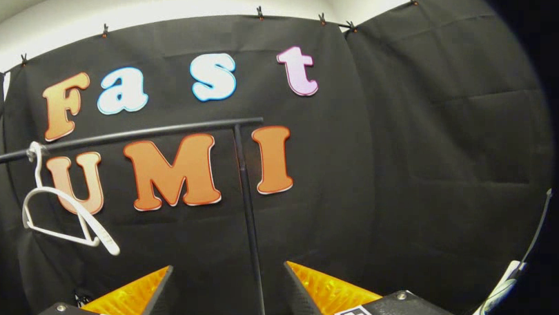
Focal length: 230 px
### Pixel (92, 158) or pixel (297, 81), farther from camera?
pixel (297, 81)

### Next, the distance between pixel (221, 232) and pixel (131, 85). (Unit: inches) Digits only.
34.2

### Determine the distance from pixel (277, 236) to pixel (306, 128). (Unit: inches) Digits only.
23.5

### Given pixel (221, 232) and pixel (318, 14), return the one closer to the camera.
pixel (221, 232)

